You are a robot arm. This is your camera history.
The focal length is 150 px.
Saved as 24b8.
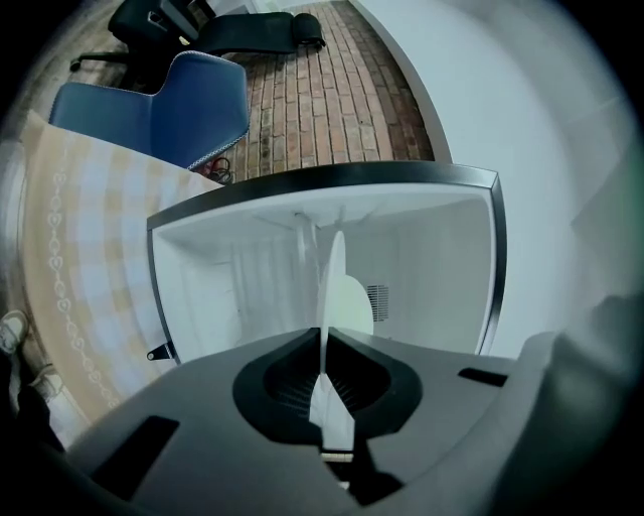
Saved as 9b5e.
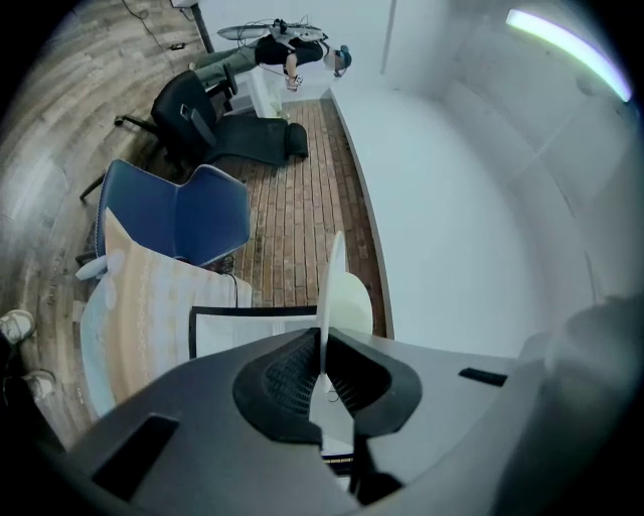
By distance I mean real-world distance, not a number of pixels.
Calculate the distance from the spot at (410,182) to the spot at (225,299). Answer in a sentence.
A string stretched from the spot at (410,182) to the spot at (225,299) would measure 1111 millimeters.
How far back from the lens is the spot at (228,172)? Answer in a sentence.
The camera is separated from the spot at (228,172) by 1045 millimeters.
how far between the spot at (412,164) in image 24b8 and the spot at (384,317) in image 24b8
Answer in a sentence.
The spot at (384,317) in image 24b8 lies at a distance from the spot at (412,164) in image 24b8 of about 315 millimeters.
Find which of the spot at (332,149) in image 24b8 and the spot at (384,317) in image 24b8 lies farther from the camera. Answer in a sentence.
Of the spot at (332,149) in image 24b8 and the spot at (384,317) in image 24b8, the more remote from the camera is the spot at (332,149) in image 24b8.
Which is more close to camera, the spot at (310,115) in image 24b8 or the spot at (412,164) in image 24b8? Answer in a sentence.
Measured from the camera, the closer of the spot at (310,115) in image 24b8 and the spot at (412,164) in image 24b8 is the spot at (412,164) in image 24b8.
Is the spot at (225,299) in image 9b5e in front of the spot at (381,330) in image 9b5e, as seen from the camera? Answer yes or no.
Yes
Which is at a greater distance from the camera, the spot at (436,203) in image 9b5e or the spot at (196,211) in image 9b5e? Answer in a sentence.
Depth comparison of the spot at (436,203) in image 9b5e and the spot at (196,211) in image 9b5e: the farther is the spot at (436,203) in image 9b5e.
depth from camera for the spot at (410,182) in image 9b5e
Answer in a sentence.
The distance from the camera to the spot at (410,182) in image 9b5e comes out to 777 millimeters.
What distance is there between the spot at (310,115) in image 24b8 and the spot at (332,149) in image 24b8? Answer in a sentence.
The distance of the spot at (310,115) in image 24b8 from the spot at (332,149) in image 24b8 is about 201 millimeters.
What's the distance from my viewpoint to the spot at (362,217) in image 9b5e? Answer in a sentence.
The distance from the camera to the spot at (362,217) in image 9b5e is 866 millimeters.
